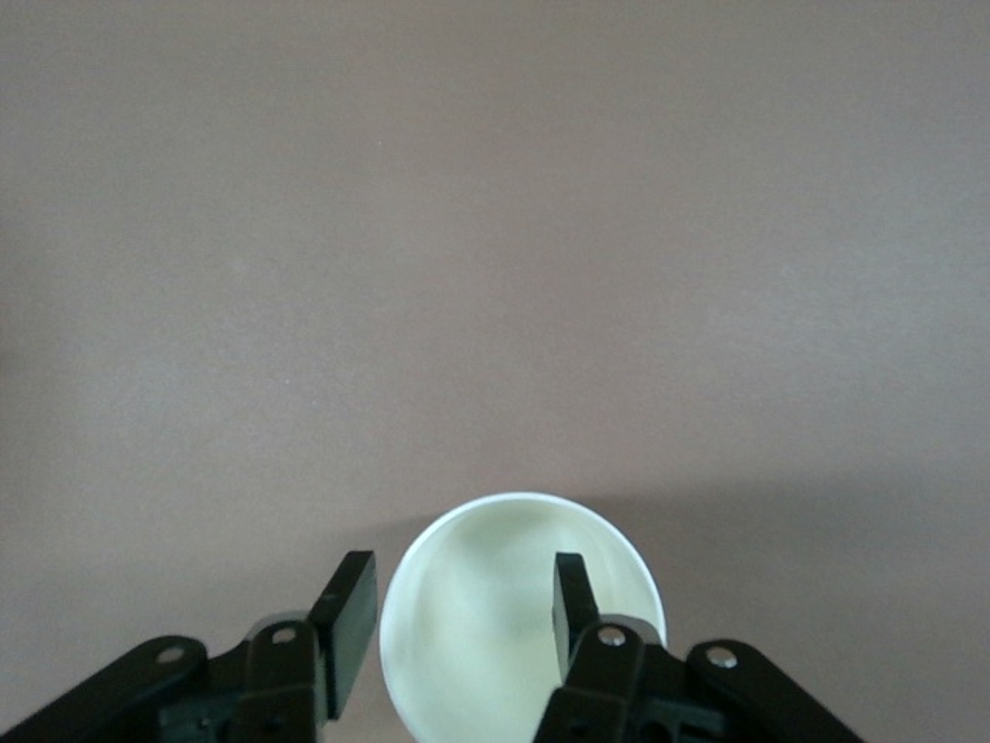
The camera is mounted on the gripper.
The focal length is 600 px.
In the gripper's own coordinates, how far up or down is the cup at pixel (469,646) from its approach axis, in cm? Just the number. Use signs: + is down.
3.2

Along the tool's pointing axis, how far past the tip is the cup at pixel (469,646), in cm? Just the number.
3.5

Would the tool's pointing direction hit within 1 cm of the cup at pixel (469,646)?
No

